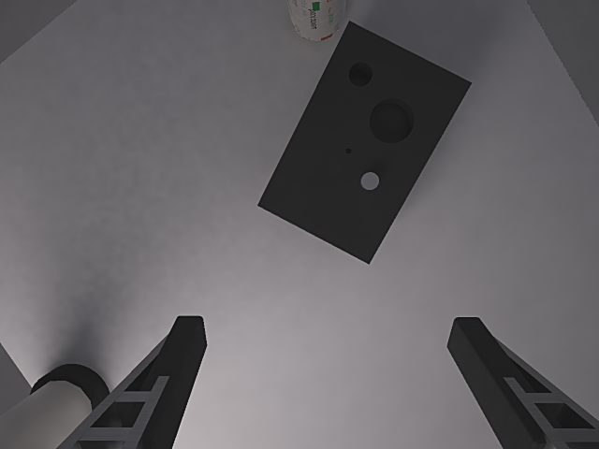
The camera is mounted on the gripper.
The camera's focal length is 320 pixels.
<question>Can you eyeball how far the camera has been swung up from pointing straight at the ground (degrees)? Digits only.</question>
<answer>8</answer>
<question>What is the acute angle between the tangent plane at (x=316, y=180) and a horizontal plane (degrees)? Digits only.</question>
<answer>0</answer>
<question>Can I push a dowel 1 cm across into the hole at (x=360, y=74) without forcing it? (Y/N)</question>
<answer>Y.</answer>
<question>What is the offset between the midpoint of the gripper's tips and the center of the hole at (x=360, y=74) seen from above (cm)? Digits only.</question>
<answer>14</answer>
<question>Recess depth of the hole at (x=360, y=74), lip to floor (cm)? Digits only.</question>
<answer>2</answer>
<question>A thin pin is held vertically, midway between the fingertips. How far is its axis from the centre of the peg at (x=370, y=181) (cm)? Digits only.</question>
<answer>6</answer>
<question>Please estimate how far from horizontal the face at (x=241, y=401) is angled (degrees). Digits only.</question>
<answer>0</answer>
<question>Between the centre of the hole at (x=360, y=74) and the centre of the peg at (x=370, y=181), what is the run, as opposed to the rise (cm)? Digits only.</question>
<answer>9</answer>
